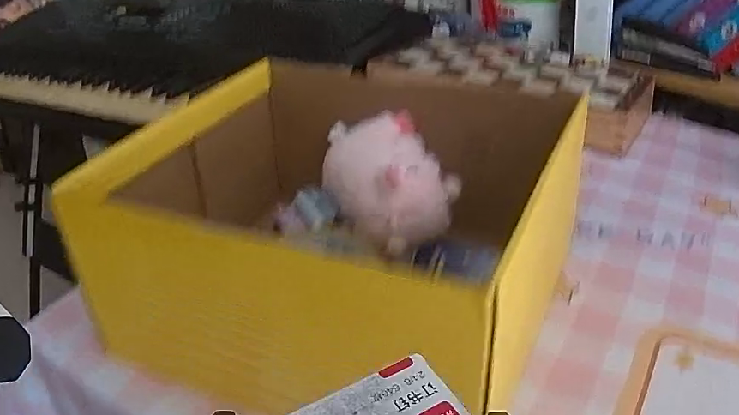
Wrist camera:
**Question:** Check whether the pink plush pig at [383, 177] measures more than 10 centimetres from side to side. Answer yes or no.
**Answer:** No.

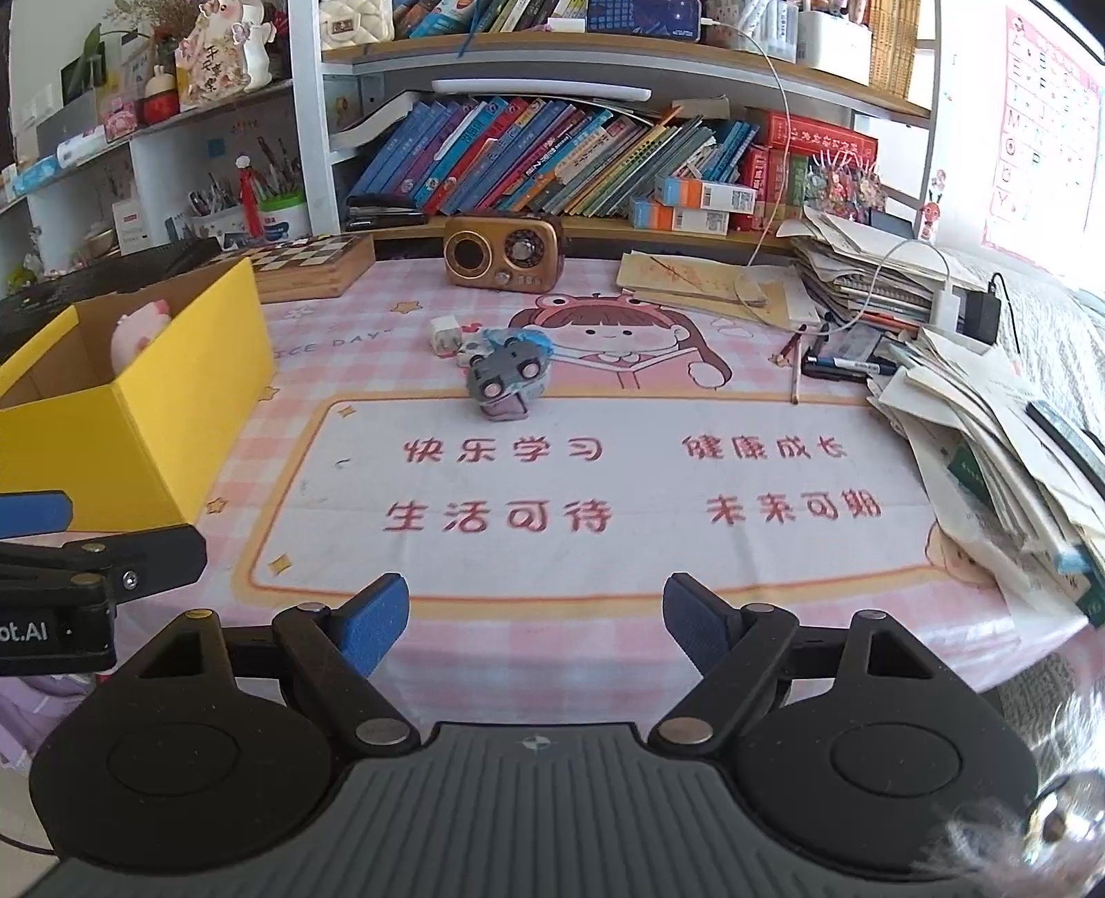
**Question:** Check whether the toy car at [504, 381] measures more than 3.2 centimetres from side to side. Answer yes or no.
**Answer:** Yes.

